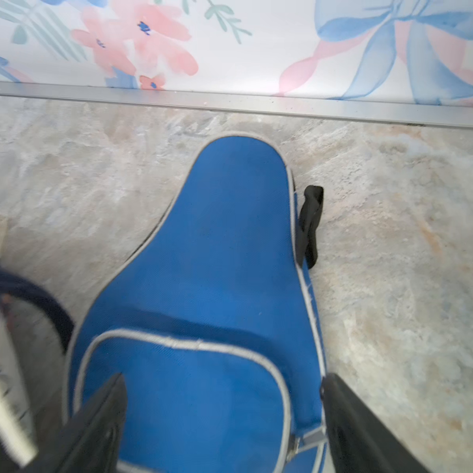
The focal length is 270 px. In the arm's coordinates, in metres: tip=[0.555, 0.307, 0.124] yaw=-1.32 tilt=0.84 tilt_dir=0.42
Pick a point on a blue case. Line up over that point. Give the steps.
Blue case: pixel (216, 253)
Spot straight below the gripper: (252, 371)
Error right in the image ≈ -0.025 m
Error up in the image ≈ 0.069 m
Image right, in the arm's axes = (cos(yaw), sin(yaw)) = (cos(-1.32), sin(-1.32)) = (0.248, -0.969)
Image up, in the arm's axes = (-sin(yaw), cos(yaw)) = (0.969, 0.248)
Move = error right × image right + error up × image up = -0.025 × (0.248, -0.969) + 0.069 × (0.969, 0.248) = (0.061, 0.041) m
Goal = tip + move = (0.555, 0.307) + (0.061, 0.041) = (0.616, 0.348) m
Distance to move = √(0.061² + 0.041²) = 0.073 m
Lined up before moving (within 0.02 m)? 0.073 ≥ 0.02, so no
